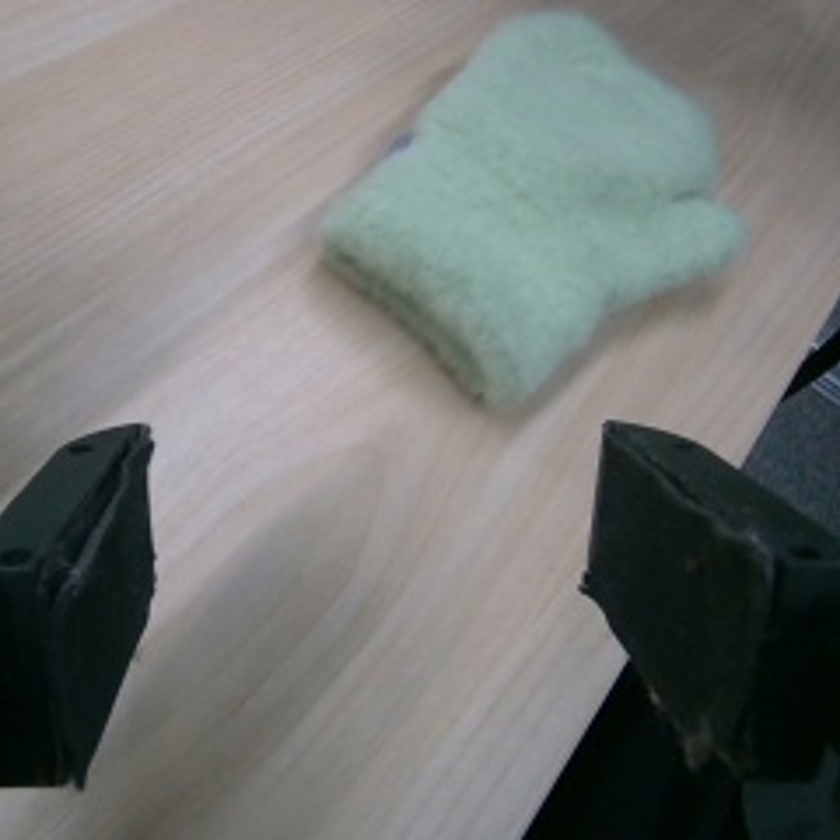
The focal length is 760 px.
Before the grasp: does the green fuzzy cloth fit within a 0.027 m grip aperture?
[1] No [2] Yes
1
Estimate how far from the lens the green fuzzy cloth is.
[1] 0.303 m [2] 0.543 m [3] 0.169 m [4] 0.973 m
3
